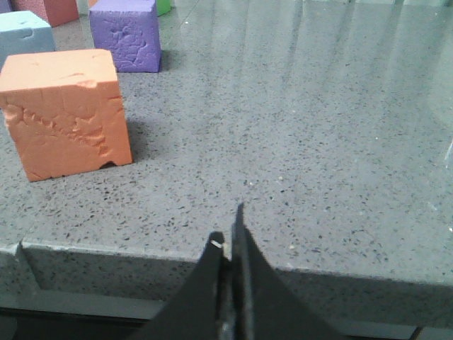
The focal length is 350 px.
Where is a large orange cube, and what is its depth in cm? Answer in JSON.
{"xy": [61, 102], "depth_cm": 19.5}
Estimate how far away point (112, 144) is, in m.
0.220
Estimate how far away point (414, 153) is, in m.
0.251
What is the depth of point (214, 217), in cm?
19.5
